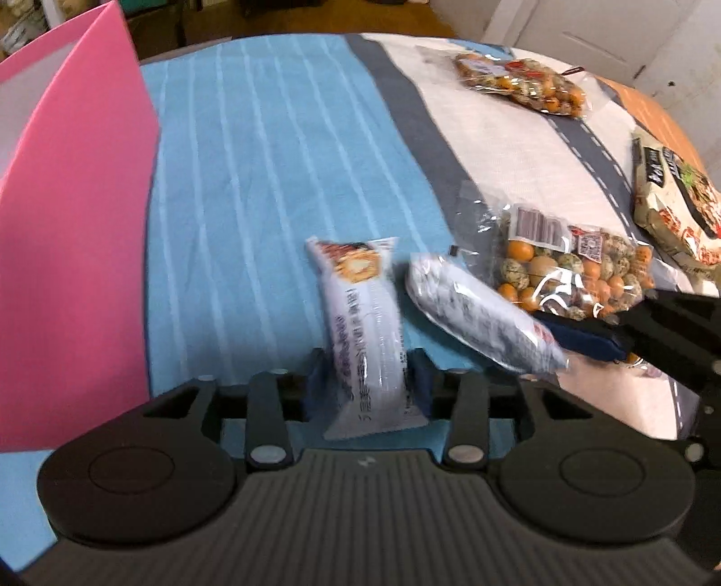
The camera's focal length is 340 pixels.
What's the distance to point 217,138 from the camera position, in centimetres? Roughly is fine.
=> 20 cm
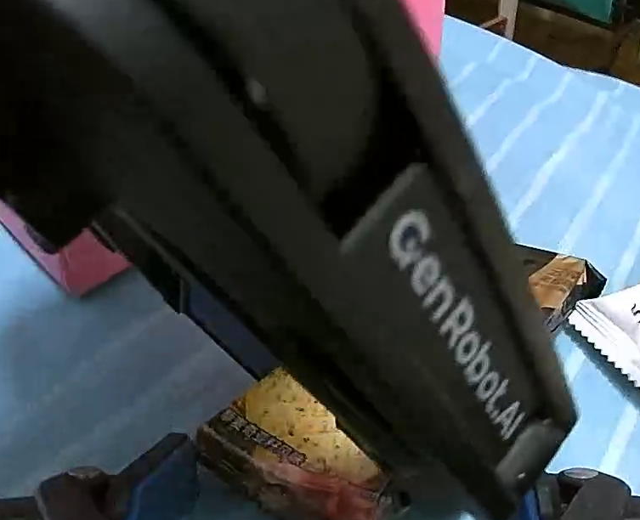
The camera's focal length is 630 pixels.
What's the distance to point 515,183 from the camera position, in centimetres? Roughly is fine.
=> 26 cm
